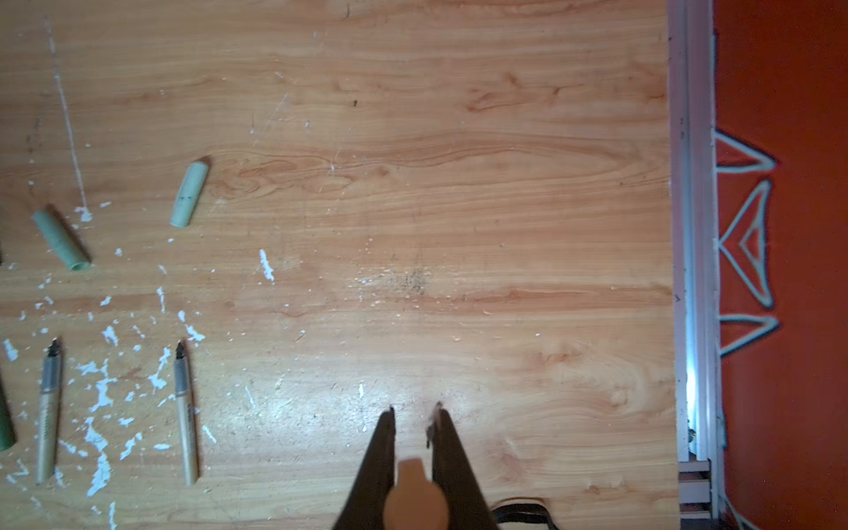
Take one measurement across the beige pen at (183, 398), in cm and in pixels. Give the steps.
True size ≈ 12.5 cm
Edge pixels: (177, 344), (193, 483)
Size in the image = √((193 − 177)² + (483 − 344)²) = 140 px
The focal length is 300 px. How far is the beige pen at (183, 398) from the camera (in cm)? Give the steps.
Depth = focal length × true size ÷ size in the image = 300 × 12.5 ÷ 140 = 26.8 cm
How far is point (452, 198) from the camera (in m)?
0.272
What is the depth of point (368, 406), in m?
0.278
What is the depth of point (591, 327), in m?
0.274
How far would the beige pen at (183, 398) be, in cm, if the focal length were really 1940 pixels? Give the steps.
Depth = focal length × true size ÷ size in the image = 1940 × 12.5 ÷ 140 = 173.2 cm
